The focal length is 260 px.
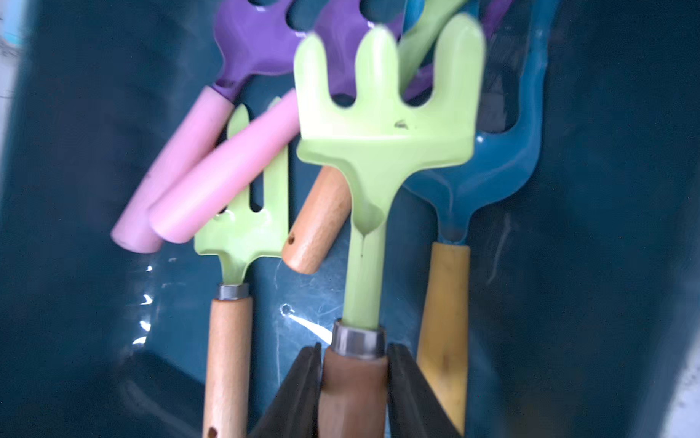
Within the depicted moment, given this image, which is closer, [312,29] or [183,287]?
[312,29]

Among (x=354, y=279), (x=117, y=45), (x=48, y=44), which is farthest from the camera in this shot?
(x=117, y=45)

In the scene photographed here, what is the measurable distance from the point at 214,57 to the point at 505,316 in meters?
0.213

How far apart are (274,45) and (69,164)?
119 mm

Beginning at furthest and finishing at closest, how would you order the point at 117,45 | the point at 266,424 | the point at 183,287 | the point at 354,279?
the point at 183,287, the point at 117,45, the point at 354,279, the point at 266,424

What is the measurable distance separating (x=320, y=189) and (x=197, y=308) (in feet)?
0.377

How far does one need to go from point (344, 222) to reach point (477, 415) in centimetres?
11.5

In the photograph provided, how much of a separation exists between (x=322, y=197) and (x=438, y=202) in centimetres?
5.8

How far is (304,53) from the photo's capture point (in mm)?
85

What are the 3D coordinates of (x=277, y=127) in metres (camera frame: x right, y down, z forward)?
(-0.038, -0.045, 0.133)

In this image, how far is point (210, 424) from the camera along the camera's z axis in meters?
0.138

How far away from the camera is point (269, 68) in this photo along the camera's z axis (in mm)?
146

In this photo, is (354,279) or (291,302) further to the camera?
(291,302)

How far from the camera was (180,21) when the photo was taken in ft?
0.471

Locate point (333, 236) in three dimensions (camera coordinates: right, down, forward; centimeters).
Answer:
(-0.9, 0.9, 13.9)

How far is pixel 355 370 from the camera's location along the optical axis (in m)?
0.074

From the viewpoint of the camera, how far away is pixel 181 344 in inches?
6.73

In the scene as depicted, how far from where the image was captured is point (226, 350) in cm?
14.1

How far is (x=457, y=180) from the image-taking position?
0.407 feet

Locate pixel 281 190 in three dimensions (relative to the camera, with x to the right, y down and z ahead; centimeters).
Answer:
(-4.0, -1.6, 14.8)

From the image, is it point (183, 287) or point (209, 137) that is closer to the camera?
point (209, 137)

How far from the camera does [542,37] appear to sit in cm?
11.8

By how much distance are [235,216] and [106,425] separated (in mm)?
141
